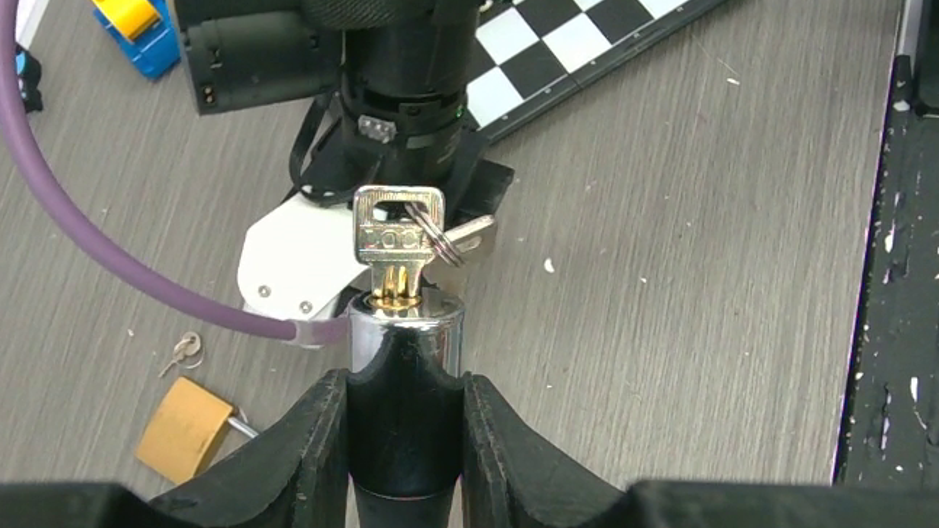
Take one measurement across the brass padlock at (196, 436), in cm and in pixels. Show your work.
True size ~ 6.5 cm
Edges: (170, 479), (220, 399)
Size in the image = sqrt((220 - 170)**2 + (479 - 399)**2) = 94 px
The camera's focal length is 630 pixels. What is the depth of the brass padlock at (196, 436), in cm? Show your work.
Distance from the camera = focal length * true size / size in the image = 630 * 6.5 / 94 = 43.6 cm
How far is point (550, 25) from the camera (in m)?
0.454
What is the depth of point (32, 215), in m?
0.535
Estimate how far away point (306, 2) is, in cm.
21.2
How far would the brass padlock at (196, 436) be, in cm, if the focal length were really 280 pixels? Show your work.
Distance from the camera = focal length * true size / size in the image = 280 * 6.5 / 94 = 19.4 cm
